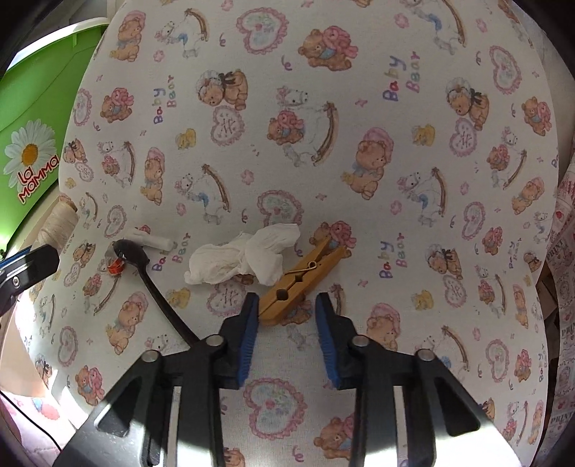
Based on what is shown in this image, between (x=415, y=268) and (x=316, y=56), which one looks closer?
(x=316, y=56)

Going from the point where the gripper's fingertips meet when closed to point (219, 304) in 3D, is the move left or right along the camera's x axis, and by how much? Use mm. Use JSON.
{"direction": "left", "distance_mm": 44}

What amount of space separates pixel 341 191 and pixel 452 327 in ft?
0.417

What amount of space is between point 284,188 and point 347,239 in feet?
0.194

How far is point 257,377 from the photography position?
0.102m

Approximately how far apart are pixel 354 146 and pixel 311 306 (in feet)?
0.343

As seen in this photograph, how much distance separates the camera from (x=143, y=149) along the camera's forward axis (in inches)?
5.70

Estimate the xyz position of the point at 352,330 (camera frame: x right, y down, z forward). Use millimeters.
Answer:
(28, 37, 85)

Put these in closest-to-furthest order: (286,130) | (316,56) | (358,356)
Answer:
(358,356), (316,56), (286,130)

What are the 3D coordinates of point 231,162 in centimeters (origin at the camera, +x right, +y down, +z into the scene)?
(-4.0, -5.6, 14.6)

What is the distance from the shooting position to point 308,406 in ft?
0.302

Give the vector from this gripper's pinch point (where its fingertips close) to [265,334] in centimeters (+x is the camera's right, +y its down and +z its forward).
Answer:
(-1.4, 1.7, -1.0)

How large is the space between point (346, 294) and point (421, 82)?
146 mm

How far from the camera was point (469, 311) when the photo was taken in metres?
0.120

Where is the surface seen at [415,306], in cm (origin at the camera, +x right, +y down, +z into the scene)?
(8.7, 4.4, 12.8)

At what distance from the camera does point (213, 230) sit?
16.5 cm

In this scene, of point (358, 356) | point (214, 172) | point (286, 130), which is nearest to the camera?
point (358, 356)

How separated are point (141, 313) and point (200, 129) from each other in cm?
13.6

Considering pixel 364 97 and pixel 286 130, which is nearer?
pixel 364 97

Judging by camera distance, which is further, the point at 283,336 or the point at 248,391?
the point at 283,336

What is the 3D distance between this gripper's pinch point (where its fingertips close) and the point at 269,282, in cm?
1.7

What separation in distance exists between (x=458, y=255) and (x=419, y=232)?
50 mm

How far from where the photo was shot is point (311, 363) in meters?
0.108

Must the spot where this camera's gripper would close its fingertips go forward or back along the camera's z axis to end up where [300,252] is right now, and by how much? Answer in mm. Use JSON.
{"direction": "forward", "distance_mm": 27}

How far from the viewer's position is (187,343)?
0.366 feet

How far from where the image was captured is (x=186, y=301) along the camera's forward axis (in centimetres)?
13.1

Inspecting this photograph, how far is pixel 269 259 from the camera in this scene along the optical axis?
13.5 centimetres
